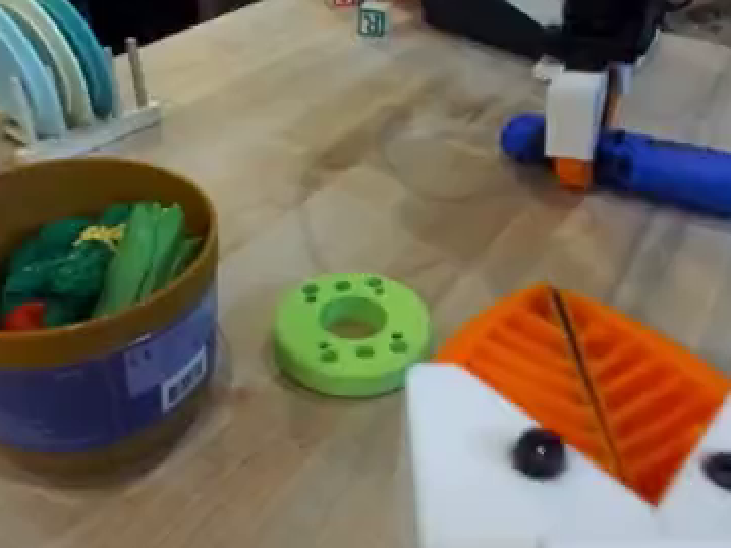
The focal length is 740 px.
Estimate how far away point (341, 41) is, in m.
0.821
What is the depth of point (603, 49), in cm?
51.0
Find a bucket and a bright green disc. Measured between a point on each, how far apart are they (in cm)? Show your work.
Bucket: pixel (80, 394), depth ≈ 29.8 cm
Bright green disc: pixel (351, 329), depth ≈ 42.5 cm
Difference in the image plane ≈ 10.6 cm
Depth difference = 42.5 - 29.8 = 12.7 cm
Distance = sqrt(difference in the image plane^2 + depth difference^2) = sqrt(10.6^2 + 12.7^2) = 16.5 cm
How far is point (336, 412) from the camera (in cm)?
38.3
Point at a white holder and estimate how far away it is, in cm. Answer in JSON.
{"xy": [125, 123], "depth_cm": 60.8}
